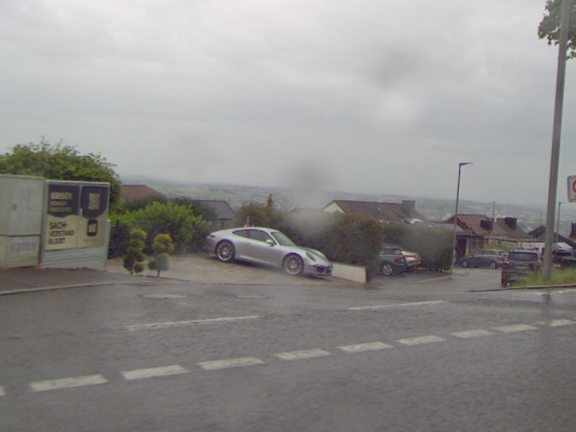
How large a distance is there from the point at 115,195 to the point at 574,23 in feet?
39.3

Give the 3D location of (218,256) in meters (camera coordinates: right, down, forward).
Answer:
(-2.28, 1.29, 23.37)

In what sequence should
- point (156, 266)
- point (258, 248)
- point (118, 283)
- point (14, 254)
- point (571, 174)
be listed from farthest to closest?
point (258, 248) > point (571, 174) > point (156, 266) > point (14, 254) > point (118, 283)

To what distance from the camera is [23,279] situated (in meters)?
10.5

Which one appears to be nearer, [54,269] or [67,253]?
[54,269]

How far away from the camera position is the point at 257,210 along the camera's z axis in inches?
1058

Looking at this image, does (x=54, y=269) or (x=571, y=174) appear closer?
(x=54, y=269)

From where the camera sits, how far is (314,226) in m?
26.4

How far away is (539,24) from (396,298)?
11230mm

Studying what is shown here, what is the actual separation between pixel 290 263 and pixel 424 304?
47.0ft

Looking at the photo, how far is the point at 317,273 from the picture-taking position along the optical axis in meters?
22.9

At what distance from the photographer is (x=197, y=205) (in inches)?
1224

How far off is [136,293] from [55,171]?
541 cm

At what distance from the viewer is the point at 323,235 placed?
26.2 meters

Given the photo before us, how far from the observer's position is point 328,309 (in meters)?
8.26

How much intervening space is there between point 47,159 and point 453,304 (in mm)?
8811

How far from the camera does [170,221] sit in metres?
23.7

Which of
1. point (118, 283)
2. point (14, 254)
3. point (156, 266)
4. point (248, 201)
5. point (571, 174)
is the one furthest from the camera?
point (248, 201)

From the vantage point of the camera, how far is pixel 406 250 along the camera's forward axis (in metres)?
38.7

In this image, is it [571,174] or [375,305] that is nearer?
[375,305]

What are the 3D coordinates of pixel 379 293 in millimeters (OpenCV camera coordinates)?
(1253, 1017, 9698)

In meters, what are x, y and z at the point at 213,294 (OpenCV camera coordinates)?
(-1.05, 1.05, 9.92)

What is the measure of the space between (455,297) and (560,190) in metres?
11.1
